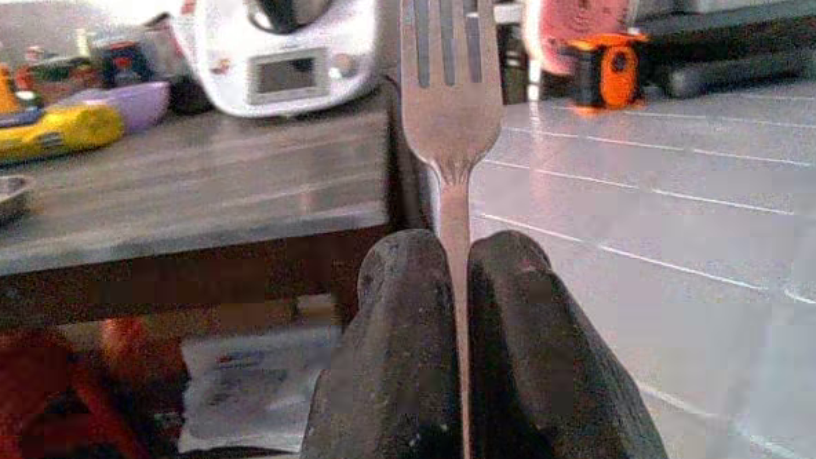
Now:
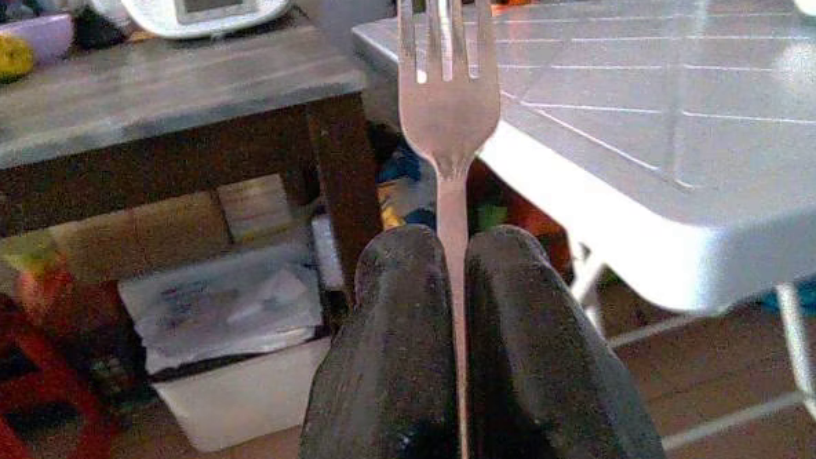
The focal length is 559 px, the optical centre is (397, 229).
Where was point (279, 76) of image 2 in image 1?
[298, 189]
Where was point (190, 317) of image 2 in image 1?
[235, 395]
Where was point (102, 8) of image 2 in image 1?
[197, 78]
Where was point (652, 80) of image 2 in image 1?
[725, 306]
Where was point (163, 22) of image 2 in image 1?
[235, 101]
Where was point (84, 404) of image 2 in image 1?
[133, 452]
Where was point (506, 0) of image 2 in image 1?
[601, 104]
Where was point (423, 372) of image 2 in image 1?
on the gripper
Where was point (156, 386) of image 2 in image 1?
out of view
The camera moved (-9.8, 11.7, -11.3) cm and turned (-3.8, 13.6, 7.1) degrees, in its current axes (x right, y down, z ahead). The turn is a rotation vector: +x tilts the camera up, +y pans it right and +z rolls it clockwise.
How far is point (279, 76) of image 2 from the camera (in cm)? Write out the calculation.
Same point in image 1: (298, 189)
Lens distortion: small
Corrected for the turn = (298, 189) rotated by (3.8, -13.6, -7.1) degrees = (144, 169)
Shift in x = 144 - 279 = -135 px
Pixels from centre = 144 - 397 = -253 px
Depth = (focal length * move right - pixels from centre * move ahead) / shift = (559 * (-9.8) - (-253) * (-11.3)) / (-135) = (-5478.2 - 2858.9) / (-135) = -8337.1 / (-135) = 61.8 cm
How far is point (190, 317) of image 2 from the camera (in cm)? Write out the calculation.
Same point in image 1: (235, 395)
Lens distortion: small
Corrected for the turn = (235, 395) rotated by (3.8, -13.6, -7.1) degrees = (105, 398)
Shift in x = 105 - 190 = -85 px
Pixels from centre = 105 - 397 = -292 px
Depth = (focal length * move right - pixels from centre * move ahead) / shift = (559 * (-9.8) - (-292) * (-11.3)) / (-85) = (-5478.2 - 3299.6) / (-85) = -8777.8 / (-85) = 103.3 cm
